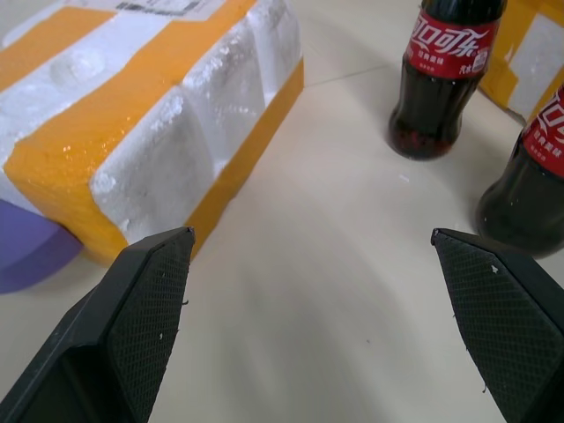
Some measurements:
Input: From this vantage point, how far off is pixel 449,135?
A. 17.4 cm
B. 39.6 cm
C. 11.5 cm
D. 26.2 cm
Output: D
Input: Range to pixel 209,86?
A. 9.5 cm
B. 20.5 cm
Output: B
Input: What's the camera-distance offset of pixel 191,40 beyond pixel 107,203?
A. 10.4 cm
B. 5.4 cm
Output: B
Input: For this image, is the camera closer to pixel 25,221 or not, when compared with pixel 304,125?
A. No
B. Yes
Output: B
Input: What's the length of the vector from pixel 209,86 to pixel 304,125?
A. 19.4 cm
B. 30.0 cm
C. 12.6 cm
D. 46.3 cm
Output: C
